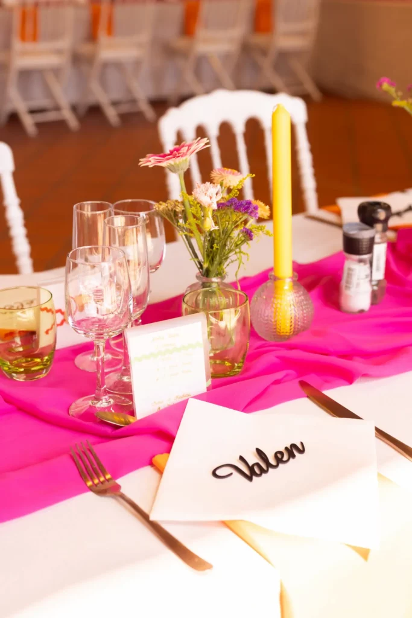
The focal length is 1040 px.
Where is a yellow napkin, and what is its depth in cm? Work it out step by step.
Location: (250, 527)
Edge pixels: (152, 462), (367, 559)
Apparent size = √((367 - 152)² + (559 - 462)²) = 236 px
Real size ≈ 19.7 cm
Depth = focal length · real size / apparent size = 1040 · 19.7 / 236 = 86.8 cm
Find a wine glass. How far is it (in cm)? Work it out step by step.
Location: (138, 276)
Edge pixels: (126, 393), (131, 214)
Apparent size = √((131 - 126)² + (393 - 214)²) = 179 px
Real size ≈ 18.6 cm
Depth = focal length · real size / apparent size = 1040 · 18.6 / 179 = 108.1 cm
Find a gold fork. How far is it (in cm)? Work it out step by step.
Location: (113, 490)
Edge pixels: (70, 448), (206, 570)
Apparent size = √((206 - 70)² + (570 - 448)²) = 183 px
Real size ≈ 16.4 cm
Depth = focal length · real size / apparent size = 1040 · 16.4 / 183 = 93.2 cm
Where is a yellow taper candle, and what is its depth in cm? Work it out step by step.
Location: (282, 191)
Edge pixels: (280, 105), (283, 277)
Apparent size = √((283 - 280)² + (277 - 105)²) = 172 px
Real size ≈ 18.3 cm
Depth = focal length · real size / apparent size = 1040 · 18.3 / 172 = 110.7 cm
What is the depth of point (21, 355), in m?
1.111
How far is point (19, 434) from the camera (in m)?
1.028
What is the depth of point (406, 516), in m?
0.903
